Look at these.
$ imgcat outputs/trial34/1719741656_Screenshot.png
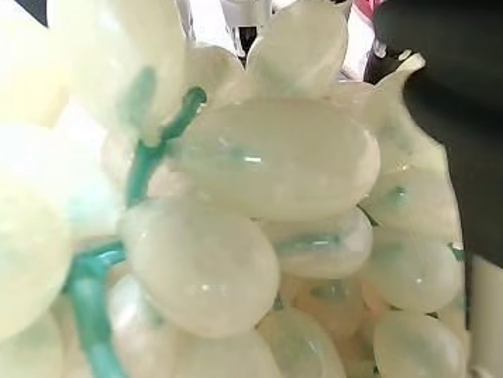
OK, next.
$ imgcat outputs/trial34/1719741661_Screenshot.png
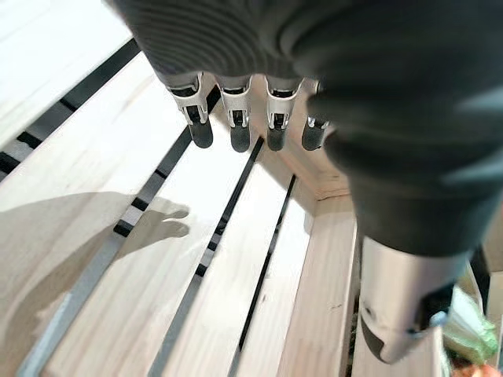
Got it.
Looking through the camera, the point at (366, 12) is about 1.6 inches away.
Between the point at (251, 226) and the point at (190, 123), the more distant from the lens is the point at (251, 226).
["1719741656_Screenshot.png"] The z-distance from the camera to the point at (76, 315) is 3.1 inches.
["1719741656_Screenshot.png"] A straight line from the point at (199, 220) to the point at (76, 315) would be 1.0 inches long.
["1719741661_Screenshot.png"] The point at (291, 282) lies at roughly 10.8 inches from the camera.
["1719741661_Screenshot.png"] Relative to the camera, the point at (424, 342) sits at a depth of 7.6 inches.
